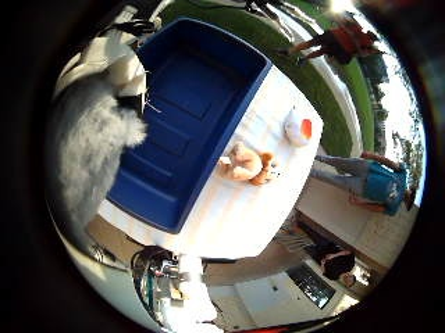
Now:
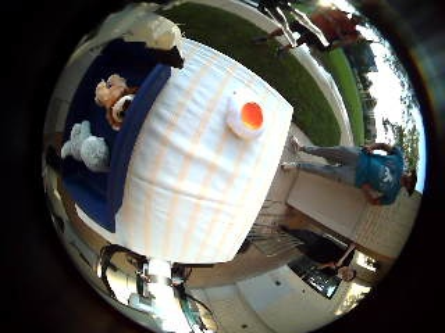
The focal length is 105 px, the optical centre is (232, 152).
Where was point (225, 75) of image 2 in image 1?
[284, 90]
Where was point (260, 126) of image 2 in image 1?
[310, 138]
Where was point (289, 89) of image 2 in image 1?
[309, 98]
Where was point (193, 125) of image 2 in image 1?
[262, 130]
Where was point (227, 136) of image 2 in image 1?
[283, 142]
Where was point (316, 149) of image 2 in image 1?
[329, 158]
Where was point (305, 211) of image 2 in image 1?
[313, 217]
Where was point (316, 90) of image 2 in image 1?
[332, 101]
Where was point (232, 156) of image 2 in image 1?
[284, 158]
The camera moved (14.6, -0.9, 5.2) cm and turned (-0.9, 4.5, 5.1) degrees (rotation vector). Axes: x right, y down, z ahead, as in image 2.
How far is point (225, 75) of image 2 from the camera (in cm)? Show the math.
Match in image 1: (284, 90)
Lens distortion: too large to triangulate
Depth ≈ 24.8 cm
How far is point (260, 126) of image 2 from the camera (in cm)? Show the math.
Match in image 1: (310, 138)
Lens distortion: too large to triangulate
Depth ≈ 23.7 cm
